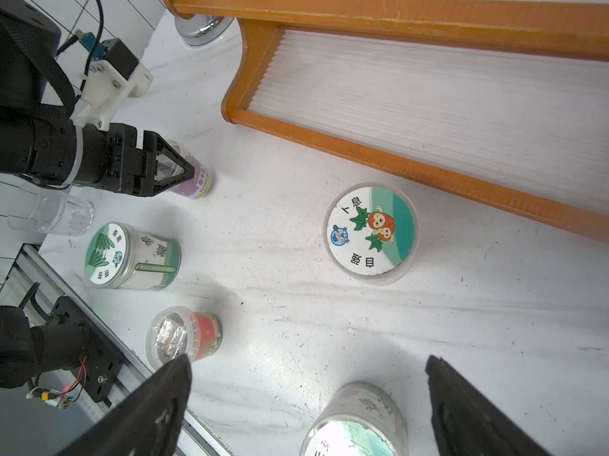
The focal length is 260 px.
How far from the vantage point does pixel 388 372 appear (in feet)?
0.876

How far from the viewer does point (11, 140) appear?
0.681ft

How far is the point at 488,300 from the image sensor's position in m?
0.251

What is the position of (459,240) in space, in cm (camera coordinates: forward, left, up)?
(27.2, -16.6, -1.3)

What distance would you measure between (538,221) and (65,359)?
24.78 inches

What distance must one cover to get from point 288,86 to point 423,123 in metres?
0.213

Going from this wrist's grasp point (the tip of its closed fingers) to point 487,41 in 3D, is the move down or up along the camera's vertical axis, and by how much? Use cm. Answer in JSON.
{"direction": "up", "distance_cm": 16.5}

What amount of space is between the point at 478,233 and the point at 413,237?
0.111 m

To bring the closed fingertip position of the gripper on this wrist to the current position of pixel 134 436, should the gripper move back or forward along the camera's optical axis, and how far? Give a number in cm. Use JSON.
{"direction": "back", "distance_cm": 2.8}

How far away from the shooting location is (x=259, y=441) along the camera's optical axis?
11.63 inches

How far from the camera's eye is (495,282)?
25.3 centimetres

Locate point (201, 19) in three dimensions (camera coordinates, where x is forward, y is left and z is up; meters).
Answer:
(0.490, 0.196, 0.371)

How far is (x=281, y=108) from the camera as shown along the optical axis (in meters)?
0.398

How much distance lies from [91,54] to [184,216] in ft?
0.769

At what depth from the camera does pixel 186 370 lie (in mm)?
93

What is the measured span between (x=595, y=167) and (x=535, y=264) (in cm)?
10.5

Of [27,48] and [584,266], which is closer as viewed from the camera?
[27,48]

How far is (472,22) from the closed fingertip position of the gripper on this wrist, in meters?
0.211

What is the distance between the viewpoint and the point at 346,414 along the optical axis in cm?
19.9

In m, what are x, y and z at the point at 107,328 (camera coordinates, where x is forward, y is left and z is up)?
(0.418, 0.320, -0.153)

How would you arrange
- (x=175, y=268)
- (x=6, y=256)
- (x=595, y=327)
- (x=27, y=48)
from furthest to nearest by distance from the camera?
(x=6, y=256), (x=175, y=268), (x=595, y=327), (x=27, y=48)

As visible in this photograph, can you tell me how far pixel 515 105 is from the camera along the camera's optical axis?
0.924 ft

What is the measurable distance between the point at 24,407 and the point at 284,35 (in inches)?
29.22

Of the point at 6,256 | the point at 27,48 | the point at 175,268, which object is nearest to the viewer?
the point at 27,48

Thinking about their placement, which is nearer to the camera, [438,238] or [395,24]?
[395,24]

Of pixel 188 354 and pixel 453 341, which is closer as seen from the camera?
pixel 453 341

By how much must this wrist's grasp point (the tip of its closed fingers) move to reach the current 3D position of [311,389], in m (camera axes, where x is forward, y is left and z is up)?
(0.194, -0.007, -0.120)
